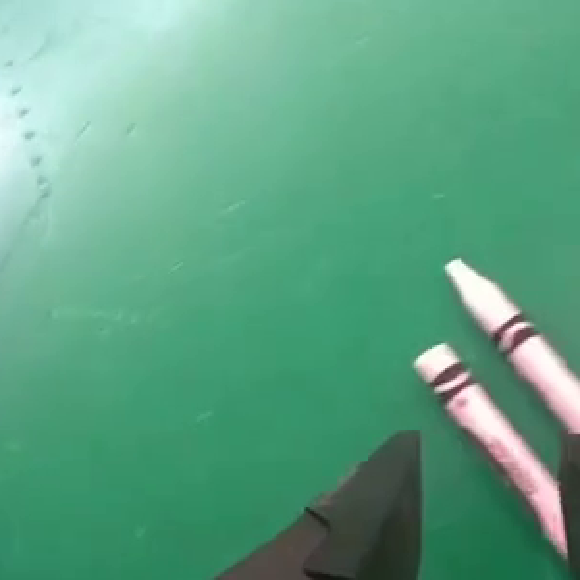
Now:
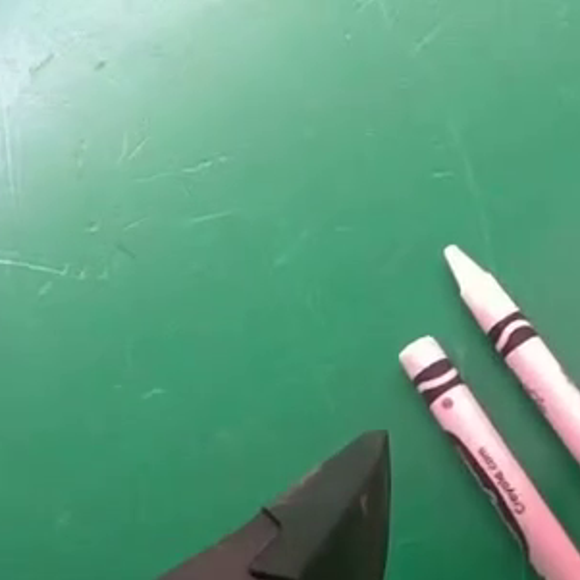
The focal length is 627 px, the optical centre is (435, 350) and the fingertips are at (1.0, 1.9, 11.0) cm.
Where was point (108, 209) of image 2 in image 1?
[151, 258]
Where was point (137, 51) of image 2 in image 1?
[163, 111]
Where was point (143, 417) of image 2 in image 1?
[197, 437]
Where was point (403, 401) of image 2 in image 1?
[422, 404]
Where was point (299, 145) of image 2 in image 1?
[310, 181]
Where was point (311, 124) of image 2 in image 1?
[318, 161]
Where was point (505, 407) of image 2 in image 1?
[514, 402]
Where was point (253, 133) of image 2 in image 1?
[269, 175]
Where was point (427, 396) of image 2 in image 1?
[443, 398]
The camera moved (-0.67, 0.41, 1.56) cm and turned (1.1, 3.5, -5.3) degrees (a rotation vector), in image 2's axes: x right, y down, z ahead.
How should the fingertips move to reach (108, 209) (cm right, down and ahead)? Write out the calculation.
Same point in image 1: (151, 258)
Lens distortion: small
With the camera's turn undone = (151, 258) rotated by (-1.1, -3.5, 5.3) degrees = (114, 239)
Parallax in y = 239 − 209 = 30 px
Pixels from centre = 239 − 350 = -111 px
Depth = (focal length × move down − pixels from centre × move ahead) / parallax = (627 × 0.41 − (-111) × 1.56) / 30 = (257.07 − (-173.16)) / 30 = 430.23 / 30 = 14.3 cm
Right of the camera = (x − centre x) × depth / focal length = (108 − 435) × 14.3 / 627 = -7.5 cm
Down from the camera = (y − centre y) × depth / focal length = (209 − 350) × 14.3 / 627 = -3.2 cm
Offset = (right, down, depth) − fingertips = (-7.5, -3.2, 14.3) − (1.0, 1.9, 11.0) = (-8.5, -5.1, 3.3) cm
Between the fingers? no
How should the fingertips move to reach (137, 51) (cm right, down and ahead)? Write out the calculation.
Same point in image 1: (163, 111)
Lens distortion: small
With the camera's turn undone = (163, 111) rotated by (-1.1, -3.5, 5.3) degrees = (142, 92)
Parallax in y = 92 − 51 = 41 px
Pixels from centre = 92 − 350 = -258 px
Depth = (focal length × move down − pixels from centre × move ahead) / parallax = (627 × 0.41 − (-258) × 1.56) / 41 = (257.07 − (-402.48)) / 41 = 659.55 / 41 = 16.1 cm
Right of the camera = (x − centre x) × depth / focal length = (137 − 435) × 16.1 / 627 = -7.7 cm
Down from the camera = (y − centre y) × depth / focal length = (51 − 350) × 16.1 / 627 = -7.7 cm
Offset = (right, down, depth) − fingertips = (-7.7, -7.7, 16.1) − (1.0, 1.9, 11.0) = (-8.7, -9.6, 5.1) cm
Between the fingers? no
